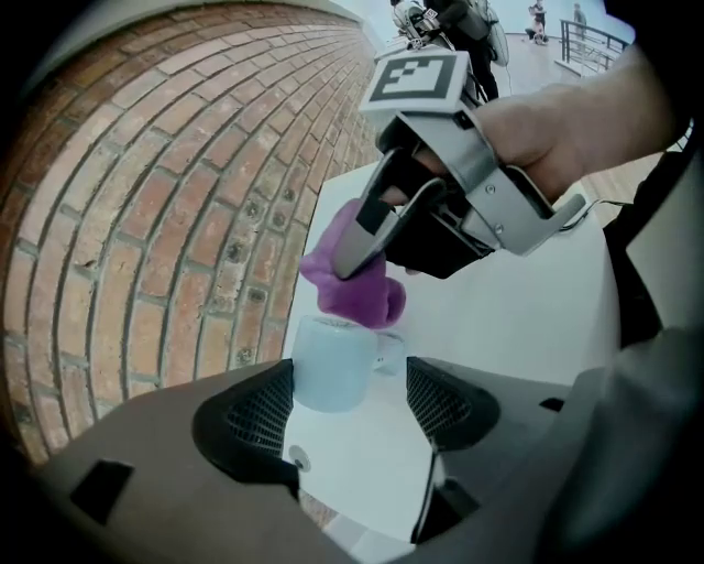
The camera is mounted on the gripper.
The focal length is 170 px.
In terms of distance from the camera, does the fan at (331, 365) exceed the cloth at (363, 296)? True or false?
False.
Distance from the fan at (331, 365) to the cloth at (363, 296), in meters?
0.068 meters.
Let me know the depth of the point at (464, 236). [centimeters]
12.0 centimeters.
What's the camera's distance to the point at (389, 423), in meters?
0.208 meters.
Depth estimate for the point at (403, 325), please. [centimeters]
25.2 centimeters.
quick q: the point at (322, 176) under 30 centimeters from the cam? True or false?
False.
